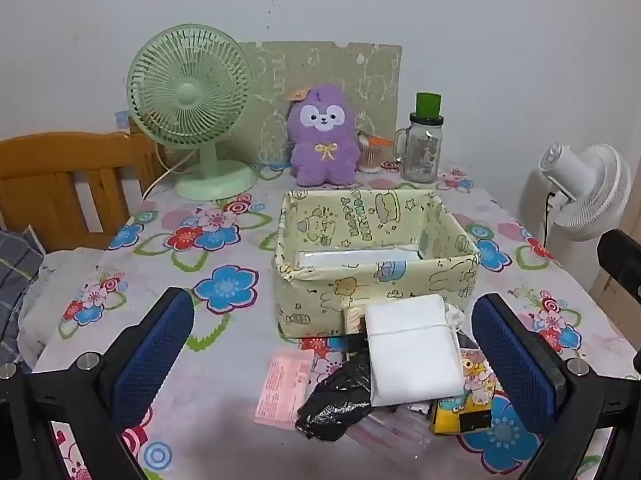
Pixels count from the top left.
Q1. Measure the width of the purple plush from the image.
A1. Roughly 13.6 centimetres.

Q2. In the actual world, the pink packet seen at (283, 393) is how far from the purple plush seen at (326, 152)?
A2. Approximately 47.4 centimetres.

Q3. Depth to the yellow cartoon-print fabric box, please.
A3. 42.9 centimetres, roughly.

